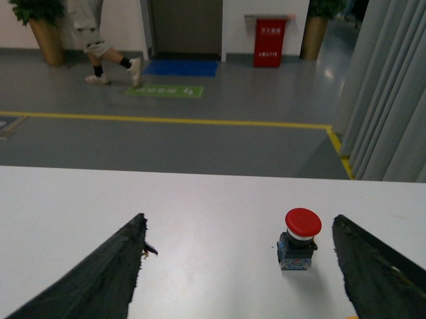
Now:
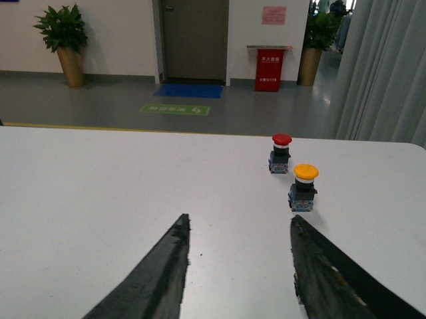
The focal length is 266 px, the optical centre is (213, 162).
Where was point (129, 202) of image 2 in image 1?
out of view
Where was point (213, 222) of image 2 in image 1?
out of view
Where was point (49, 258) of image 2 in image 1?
out of view
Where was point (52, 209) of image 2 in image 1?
out of view
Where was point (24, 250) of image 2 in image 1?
out of view
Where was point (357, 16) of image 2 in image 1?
out of view
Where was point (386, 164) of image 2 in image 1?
out of view
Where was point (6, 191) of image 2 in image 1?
out of view
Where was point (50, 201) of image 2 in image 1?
out of view
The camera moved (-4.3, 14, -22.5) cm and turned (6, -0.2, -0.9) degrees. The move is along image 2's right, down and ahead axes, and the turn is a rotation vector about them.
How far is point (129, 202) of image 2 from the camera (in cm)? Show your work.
Match in image 1: out of view, so can't triangulate
Depth ~ 45.4 cm
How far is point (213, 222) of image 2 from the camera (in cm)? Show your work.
Match in image 1: out of view, so can't triangulate
Depth ~ 41.5 cm
